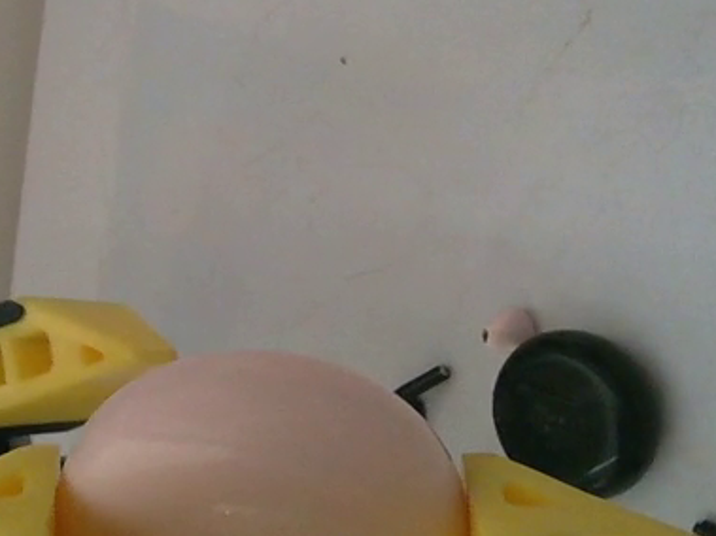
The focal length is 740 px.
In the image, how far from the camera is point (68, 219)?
56.2 cm

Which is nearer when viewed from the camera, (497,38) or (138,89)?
(497,38)

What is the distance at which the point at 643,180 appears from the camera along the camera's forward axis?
0.23m

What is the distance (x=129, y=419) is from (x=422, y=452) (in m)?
0.03

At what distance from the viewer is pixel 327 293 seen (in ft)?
1.09

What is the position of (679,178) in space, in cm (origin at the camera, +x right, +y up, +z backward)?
(9.1, 2.6, -22.4)

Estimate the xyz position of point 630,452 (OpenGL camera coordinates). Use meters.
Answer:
(0.073, -0.050, -0.215)

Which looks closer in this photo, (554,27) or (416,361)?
(554,27)

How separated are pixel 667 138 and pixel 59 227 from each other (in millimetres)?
480

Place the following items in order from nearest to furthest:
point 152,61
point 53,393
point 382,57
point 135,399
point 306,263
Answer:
point 135,399
point 53,393
point 382,57
point 306,263
point 152,61

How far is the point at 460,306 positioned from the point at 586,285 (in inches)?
1.96

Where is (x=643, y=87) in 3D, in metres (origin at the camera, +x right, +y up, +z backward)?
(0.085, 0.055, -0.232)

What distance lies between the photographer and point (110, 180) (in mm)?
508

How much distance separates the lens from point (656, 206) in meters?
0.23

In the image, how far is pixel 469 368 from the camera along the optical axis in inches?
10.80

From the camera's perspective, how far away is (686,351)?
8.69 inches

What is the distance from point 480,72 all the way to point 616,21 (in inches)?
2.03

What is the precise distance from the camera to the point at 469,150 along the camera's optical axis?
0.28 metres

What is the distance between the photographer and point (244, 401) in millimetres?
83

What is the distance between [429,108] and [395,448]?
0.740 feet

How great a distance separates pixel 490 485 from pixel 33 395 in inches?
4.64

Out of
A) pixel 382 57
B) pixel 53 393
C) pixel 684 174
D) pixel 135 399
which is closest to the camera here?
pixel 135 399

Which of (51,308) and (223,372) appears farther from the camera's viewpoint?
(51,308)
